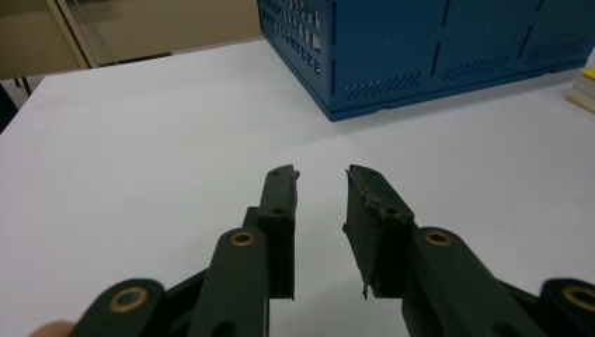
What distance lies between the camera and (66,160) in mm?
214

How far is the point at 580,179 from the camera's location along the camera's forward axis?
0.568 ft

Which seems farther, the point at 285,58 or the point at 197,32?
the point at 197,32

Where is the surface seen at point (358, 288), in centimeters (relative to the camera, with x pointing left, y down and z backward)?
(-2.6, 5.1, -13.1)

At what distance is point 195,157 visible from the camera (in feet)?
0.687

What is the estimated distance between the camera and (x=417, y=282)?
0.226 feet

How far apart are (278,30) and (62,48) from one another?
4.576ft

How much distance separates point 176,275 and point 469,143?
19.4 centimetres

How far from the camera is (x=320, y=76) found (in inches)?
9.07

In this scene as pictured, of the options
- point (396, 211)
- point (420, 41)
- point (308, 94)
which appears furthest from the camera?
point (308, 94)

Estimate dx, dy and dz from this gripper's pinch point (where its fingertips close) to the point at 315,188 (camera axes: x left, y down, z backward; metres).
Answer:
(-0.001, 0.004, -0.066)

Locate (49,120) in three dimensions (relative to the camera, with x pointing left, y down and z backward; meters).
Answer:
(0.216, -0.043, -0.263)

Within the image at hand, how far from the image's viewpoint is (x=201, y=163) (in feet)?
0.670

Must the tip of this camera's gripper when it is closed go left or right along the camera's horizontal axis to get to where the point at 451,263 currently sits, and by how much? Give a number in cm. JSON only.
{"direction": "right", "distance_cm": 2.2}

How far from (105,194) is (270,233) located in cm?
15.6

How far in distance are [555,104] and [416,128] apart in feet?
0.383

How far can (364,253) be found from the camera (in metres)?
0.087

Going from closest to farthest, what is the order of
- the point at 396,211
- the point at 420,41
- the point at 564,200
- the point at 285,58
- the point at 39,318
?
the point at 396,211 → the point at 39,318 → the point at 564,200 → the point at 420,41 → the point at 285,58

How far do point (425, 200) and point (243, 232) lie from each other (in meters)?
0.127

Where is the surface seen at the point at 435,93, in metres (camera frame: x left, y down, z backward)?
(-0.113, -0.062, -0.247)

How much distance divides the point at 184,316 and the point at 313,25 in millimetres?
210

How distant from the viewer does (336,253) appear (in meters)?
0.145

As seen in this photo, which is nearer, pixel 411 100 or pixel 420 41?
pixel 420 41

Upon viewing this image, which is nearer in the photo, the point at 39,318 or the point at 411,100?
the point at 39,318

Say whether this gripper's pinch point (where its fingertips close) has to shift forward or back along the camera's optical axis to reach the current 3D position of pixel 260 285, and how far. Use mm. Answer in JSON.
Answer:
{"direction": "back", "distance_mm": 58}

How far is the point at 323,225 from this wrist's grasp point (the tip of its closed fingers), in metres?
0.050

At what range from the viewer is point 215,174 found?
0.637ft
